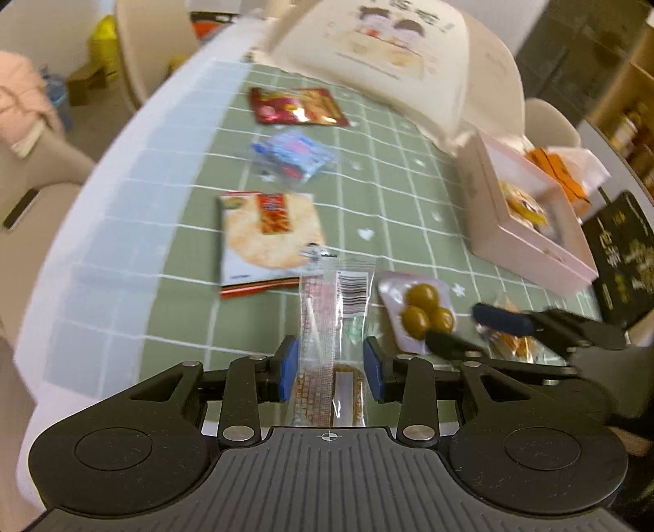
| nearer the camera, the wrapped bun seen at (506, 343) or the spot at (519, 291) | The wrapped bun seen at (506, 343) |
| nearer the camera, the bench seen at (122, 228) or the spot at (346, 125) | The bench seen at (122, 228) |
| nearer the camera, the spot at (135, 274) or the spot at (357, 247) | The spot at (135, 274) |
| nearer the camera, the spot at (289, 201) or the spot at (433, 92) | The spot at (289, 201) |
